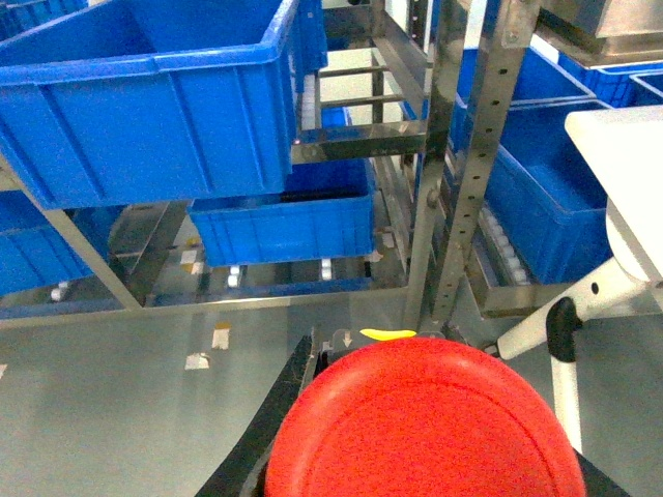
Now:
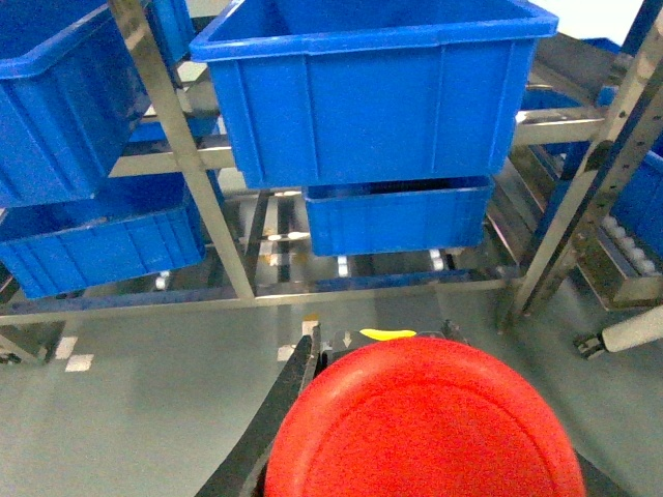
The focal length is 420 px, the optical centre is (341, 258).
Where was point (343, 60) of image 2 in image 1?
[81, 88]
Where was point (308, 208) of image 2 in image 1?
[194, 220]
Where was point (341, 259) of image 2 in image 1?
[233, 269]
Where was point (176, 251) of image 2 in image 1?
[71, 262]
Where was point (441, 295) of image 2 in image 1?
[354, 303]
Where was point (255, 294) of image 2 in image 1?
[143, 305]
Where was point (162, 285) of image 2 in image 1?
[56, 296]
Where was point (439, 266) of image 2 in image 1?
[328, 276]
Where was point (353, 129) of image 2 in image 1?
[118, 153]
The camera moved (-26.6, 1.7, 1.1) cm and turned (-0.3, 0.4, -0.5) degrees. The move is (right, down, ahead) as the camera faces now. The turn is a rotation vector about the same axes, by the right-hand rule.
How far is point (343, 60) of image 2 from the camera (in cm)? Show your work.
Same point in image 1: (81, 88)
Lens distortion: small
Without the rotation = (81, 88) rotated by (0.3, -0.4, 0.5) degrees = (78, 82)
Disparity in x = 78 − 343 = -265 px
Pixels from centre = 78 − 341 = -263 px
Depth = (focal length × move right − pixels from centre × move ahead) ÷ disparity = (420 × (-26.6) − (-263) × 1.1) ÷ (-265) = (-11172 − (-289.3)) ÷ (-265) = -10882.7 ÷ (-265) = 41.1 cm
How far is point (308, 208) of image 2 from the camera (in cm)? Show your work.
Same point in image 1: (194, 220)
Lens distortion: small
Without the rotation = (194, 220) rotated by (0.3, -0.4, 0.5) degrees = (191, 216)
Disparity in x = 191 − 308 = -117 px
Pixels from centre = 191 − 341 = -150 px
Depth = (focal length × move right − pixels from centre × move ahead) ÷ disparity = (420 × (-26.6) − (-150) × 1.1) ÷ (-117) = (-11172 − (-165)) ÷ (-117) = -11007 ÷ (-117) = 94.1 cm
